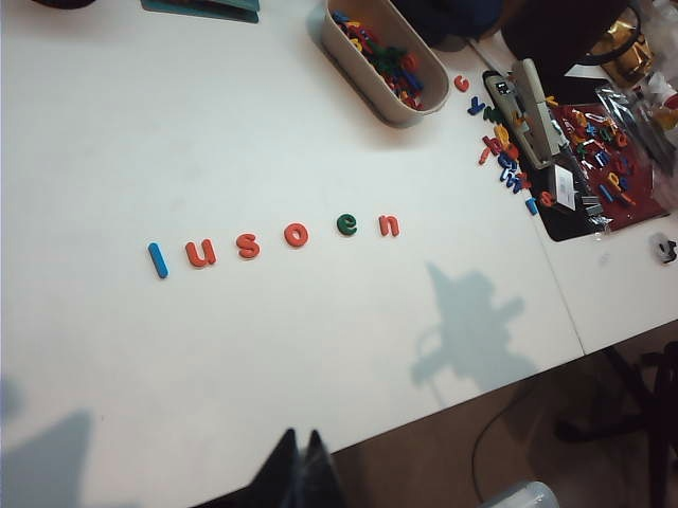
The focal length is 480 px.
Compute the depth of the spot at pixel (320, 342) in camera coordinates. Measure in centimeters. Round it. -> 47
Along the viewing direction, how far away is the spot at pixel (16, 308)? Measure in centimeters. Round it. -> 36
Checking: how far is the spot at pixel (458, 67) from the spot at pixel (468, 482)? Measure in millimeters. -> 1126
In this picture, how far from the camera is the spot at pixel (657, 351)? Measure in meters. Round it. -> 1.81
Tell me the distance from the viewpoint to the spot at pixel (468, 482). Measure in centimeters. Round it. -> 135
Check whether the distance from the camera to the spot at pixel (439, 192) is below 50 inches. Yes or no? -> yes
